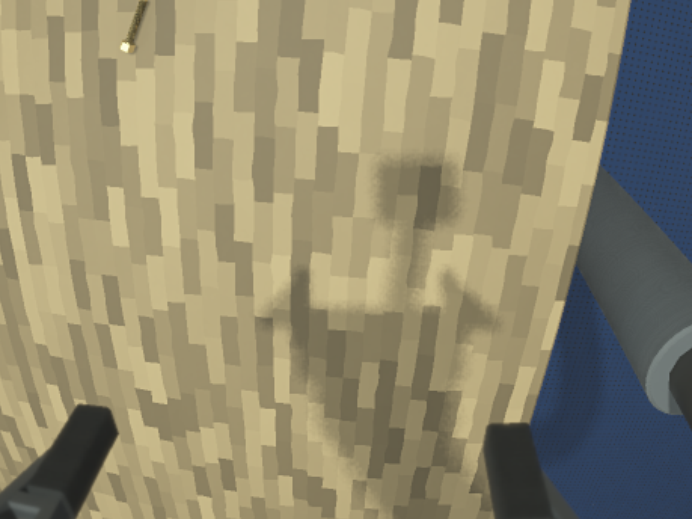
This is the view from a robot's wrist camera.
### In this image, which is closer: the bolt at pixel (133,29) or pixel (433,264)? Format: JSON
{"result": "bolt at pixel (133,29)"}

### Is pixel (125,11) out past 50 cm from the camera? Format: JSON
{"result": false}

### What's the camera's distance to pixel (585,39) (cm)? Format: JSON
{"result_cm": 29.1}

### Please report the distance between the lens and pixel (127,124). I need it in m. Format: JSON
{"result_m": 0.335}

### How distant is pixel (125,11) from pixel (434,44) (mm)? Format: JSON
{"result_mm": 176}

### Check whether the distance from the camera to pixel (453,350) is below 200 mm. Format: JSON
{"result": false}

